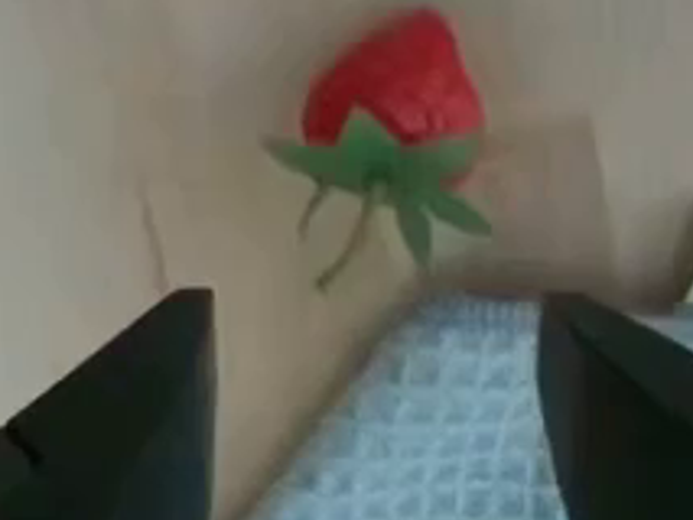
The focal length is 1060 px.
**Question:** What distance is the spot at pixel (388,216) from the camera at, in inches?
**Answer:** 8.3 inches

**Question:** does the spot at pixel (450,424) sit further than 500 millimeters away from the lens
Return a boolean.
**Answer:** false

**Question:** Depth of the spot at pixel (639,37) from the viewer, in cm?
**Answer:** 19.9 centimeters

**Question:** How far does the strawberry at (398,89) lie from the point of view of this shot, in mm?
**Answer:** 194 millimeters

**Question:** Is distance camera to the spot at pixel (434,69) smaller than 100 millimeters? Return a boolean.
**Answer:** false

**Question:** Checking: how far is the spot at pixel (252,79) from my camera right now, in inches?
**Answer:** 8.2 inches

